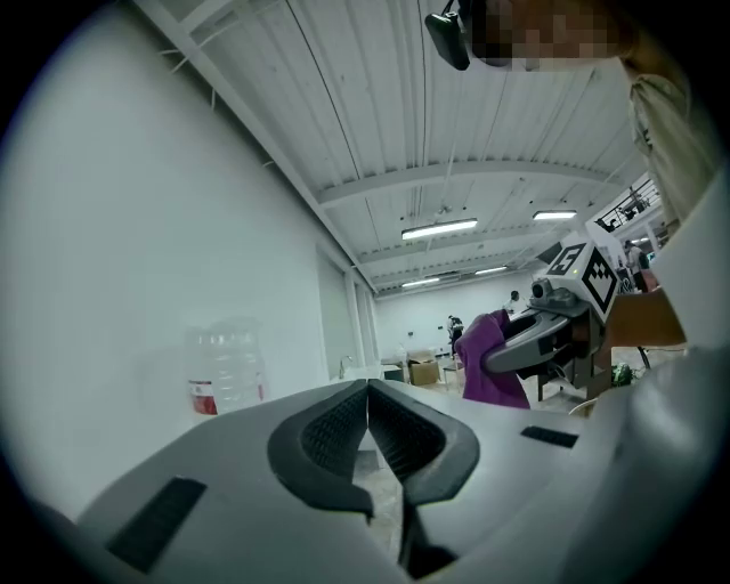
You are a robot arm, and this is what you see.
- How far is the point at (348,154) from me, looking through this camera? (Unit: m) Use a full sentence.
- The distance from the camera to the point at (348,154) is 1.49 meters.
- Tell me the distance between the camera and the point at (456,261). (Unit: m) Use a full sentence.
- The point at (456,261) appears at a camera distance of 4.64 meters.
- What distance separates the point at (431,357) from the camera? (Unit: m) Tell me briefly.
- The point at (431,357) sits 3.83 meters from the camera.
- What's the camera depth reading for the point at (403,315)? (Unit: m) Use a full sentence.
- The camera sees the point at (403,315) at a depth of 5.02 meters.
